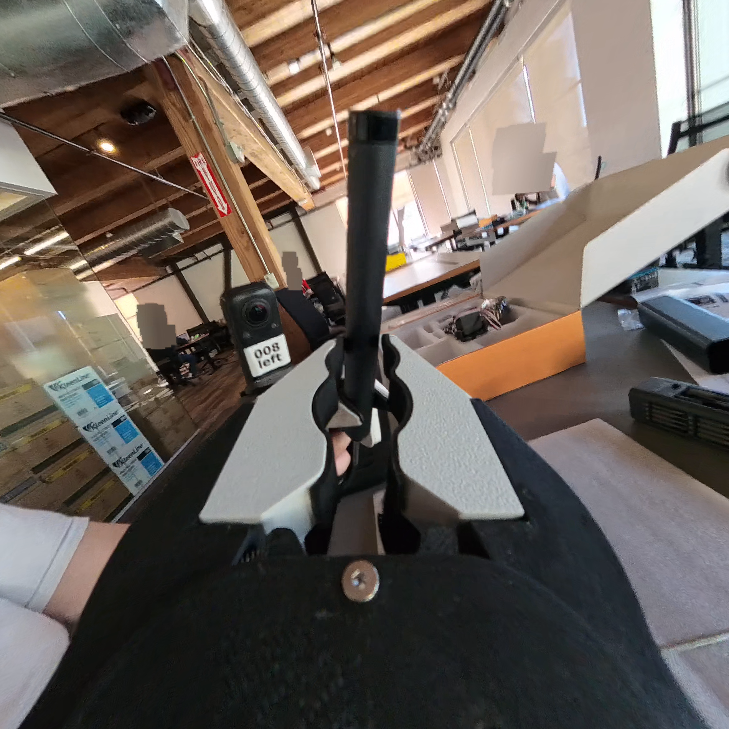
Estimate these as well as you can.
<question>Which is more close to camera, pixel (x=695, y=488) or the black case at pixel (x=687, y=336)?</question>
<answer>Should be pixel (x=695, y=488).</answer>
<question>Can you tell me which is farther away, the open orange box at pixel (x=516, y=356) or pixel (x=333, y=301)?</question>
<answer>Pixel (x=333, y=301) is further away.</answer>
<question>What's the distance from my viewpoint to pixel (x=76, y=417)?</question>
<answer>Maybe 2.19 m.</answer>
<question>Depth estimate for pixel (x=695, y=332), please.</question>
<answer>Approximately 0.36 m.</answer>
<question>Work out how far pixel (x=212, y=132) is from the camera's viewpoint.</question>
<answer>I'd say 2.28 m.</answer>
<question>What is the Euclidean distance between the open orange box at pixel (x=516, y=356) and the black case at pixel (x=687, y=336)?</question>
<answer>That's roughly 0.19 m.</answer>
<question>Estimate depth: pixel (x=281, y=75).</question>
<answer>It's about 3.42 m away.</answer>
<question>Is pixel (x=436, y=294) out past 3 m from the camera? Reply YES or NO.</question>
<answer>NO</answer>
